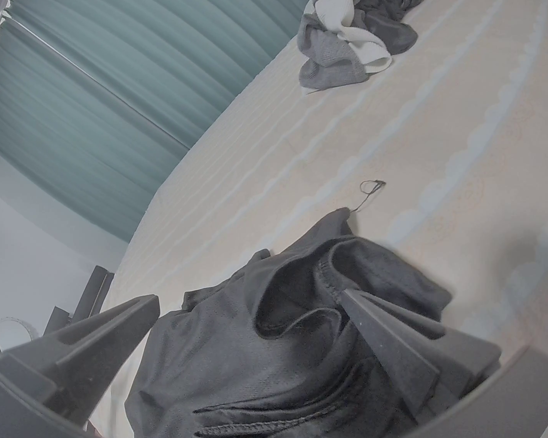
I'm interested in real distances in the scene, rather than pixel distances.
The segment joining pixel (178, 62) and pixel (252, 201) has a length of 1.48 metres.
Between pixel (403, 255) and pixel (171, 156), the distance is 1.83 metres.
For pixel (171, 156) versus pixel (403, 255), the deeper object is pixel (171, 156).
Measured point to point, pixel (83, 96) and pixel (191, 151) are 1.19 metres apart.
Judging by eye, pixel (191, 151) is 1.12 metres from the camera.
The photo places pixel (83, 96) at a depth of 1.00 metres.
